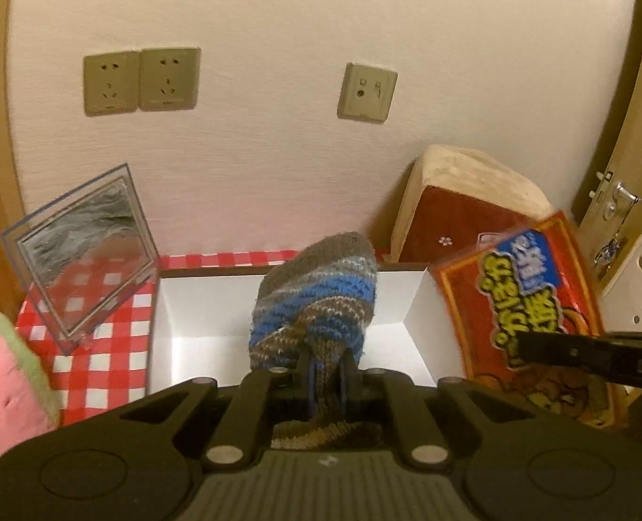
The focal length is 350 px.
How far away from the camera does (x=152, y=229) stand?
0.53 m

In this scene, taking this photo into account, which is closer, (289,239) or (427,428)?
(427,428)

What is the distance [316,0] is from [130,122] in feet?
1.03

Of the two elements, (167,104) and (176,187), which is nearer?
(167,104)

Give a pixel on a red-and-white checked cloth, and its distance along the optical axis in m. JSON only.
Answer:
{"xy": [100, 370], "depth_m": 0.355}

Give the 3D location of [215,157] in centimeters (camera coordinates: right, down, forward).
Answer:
(-15.9, -15.7, 49.5)

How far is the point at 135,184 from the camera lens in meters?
0.48

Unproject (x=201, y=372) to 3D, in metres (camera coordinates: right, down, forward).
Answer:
(-0.146, 0.135, 0.393)

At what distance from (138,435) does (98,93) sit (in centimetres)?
49.6

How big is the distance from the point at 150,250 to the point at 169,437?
49.3 cm

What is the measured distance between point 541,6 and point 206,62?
634 mm

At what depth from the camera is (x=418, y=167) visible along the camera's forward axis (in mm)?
520

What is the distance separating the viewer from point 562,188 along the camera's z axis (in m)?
0.77

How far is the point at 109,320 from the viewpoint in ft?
1.38

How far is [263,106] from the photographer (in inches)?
18.58

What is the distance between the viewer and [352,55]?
456 millimetres

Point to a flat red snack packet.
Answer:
[521, 309]

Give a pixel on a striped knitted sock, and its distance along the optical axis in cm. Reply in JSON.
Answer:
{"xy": [315, 300], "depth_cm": 14.0}

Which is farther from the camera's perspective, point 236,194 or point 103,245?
point 236,194

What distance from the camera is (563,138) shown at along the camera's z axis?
659 mm

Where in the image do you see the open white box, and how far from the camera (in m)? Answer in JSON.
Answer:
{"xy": [205, 360], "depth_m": 0.408}

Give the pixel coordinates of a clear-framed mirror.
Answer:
[85,248]
